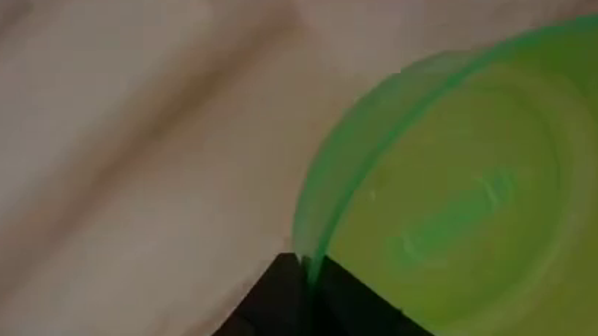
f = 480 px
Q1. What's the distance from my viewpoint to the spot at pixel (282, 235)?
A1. Estimated at 8.4 inches.

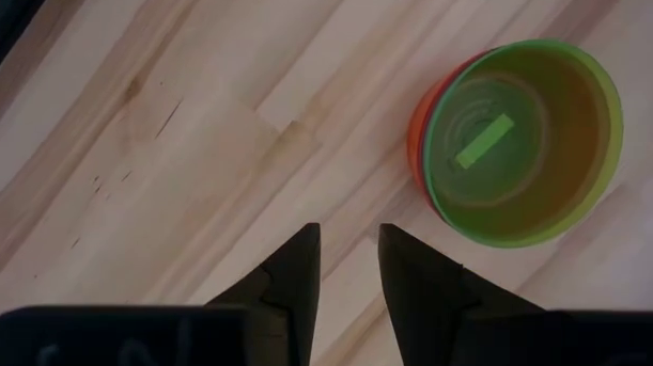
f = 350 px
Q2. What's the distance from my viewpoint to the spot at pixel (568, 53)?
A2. Estimated at 7.6 inches.

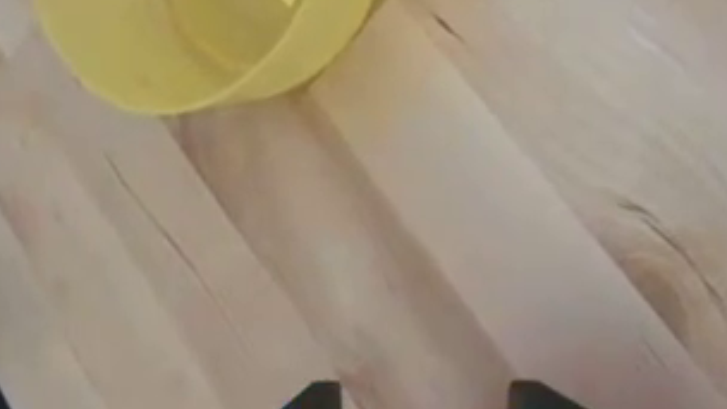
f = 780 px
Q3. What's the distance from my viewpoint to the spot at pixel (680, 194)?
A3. Estimated at 7.8 inches.

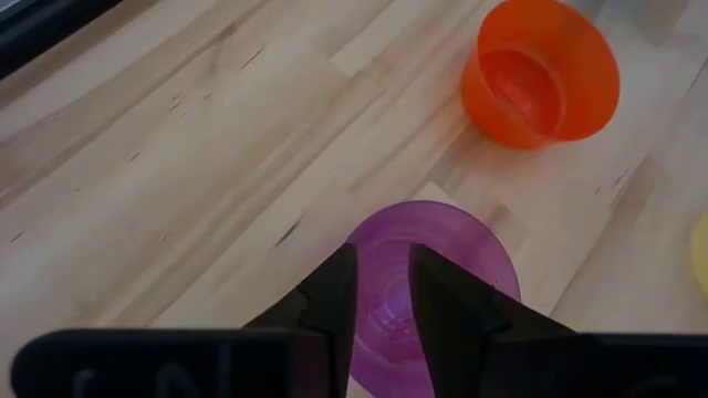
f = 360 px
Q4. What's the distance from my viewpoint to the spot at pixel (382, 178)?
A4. Estimated at 10.4 inches.

